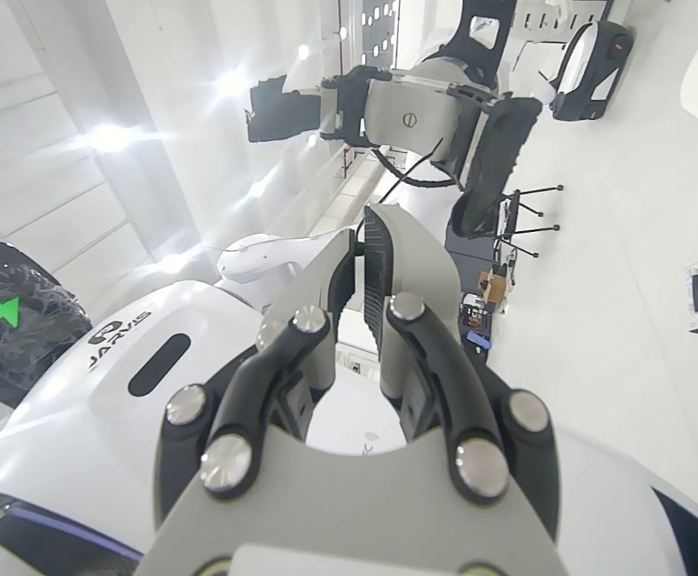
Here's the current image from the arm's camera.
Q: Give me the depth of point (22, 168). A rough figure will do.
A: Around 316 centimetres.
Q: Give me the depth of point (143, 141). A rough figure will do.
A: Around 396 centimetres.
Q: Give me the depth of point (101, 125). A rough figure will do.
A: Around 356 centimetres.
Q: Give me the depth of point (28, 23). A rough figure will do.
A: Around 279 centimetres.
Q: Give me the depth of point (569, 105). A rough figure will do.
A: Around 223 centimetres.
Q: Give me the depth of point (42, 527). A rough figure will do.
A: Around 33 centimetres.
